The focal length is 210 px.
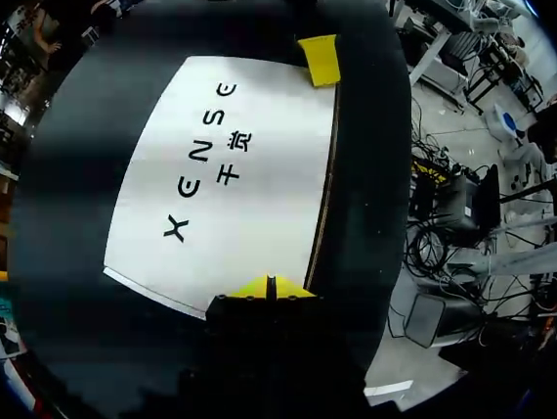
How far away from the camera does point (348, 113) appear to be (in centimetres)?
17.6

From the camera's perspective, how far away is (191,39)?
0.20 metres

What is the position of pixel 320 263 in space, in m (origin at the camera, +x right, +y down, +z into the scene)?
(0.032, 0.041, 0.151)

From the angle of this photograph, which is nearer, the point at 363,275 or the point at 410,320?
the point at 363,275

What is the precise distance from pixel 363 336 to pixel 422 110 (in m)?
1.59

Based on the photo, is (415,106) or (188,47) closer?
(188,47)

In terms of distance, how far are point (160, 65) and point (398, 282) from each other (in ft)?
3.43

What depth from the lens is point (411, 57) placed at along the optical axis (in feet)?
3.43

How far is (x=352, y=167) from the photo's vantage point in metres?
0.17

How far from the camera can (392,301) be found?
76.2cm

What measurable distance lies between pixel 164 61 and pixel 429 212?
1116 mm

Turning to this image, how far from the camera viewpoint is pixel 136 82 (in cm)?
18.3

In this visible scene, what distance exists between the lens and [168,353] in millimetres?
131

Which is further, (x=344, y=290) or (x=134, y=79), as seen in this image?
(x=134, y=79)

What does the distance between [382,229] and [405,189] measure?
0.05 m

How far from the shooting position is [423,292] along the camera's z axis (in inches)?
29.42

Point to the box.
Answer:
(235,177)

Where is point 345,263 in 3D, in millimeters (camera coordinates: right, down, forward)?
(52, 42, 151)
